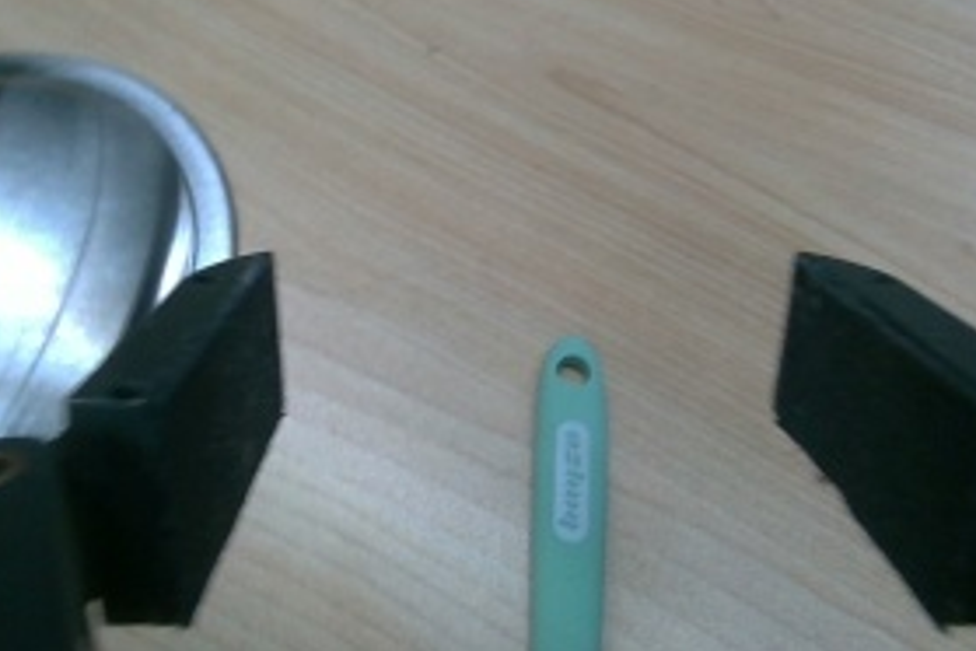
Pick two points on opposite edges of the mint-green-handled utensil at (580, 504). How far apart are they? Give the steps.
Physical span ≈ 1.5 cm
Edges: (533, 504), (606, 504)
Span in the image = 606 - 533 = 73 px
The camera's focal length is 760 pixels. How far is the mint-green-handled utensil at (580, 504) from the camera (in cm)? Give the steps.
Distance = focal length · physical span / span in the image = 760 · 1.5 / 73 = 15.6 cm
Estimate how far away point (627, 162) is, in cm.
20.4
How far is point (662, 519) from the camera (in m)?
0.16
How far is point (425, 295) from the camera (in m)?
0.18
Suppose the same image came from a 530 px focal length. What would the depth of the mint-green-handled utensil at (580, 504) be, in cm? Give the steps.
Distance = focal length · physical span / span in the image = 530 · 1.5 / 73 = 10.9 cm
